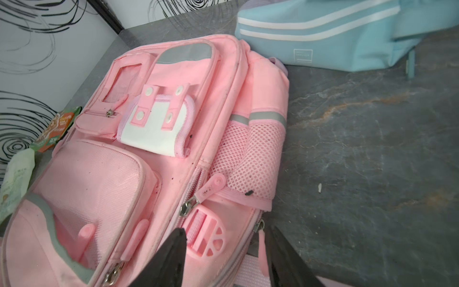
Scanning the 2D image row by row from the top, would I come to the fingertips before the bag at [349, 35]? No
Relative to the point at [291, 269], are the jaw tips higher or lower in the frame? Higher
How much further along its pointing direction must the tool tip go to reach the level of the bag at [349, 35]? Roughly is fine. 15 centimetres
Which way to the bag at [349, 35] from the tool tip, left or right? Right
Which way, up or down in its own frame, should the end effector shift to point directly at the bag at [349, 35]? Up
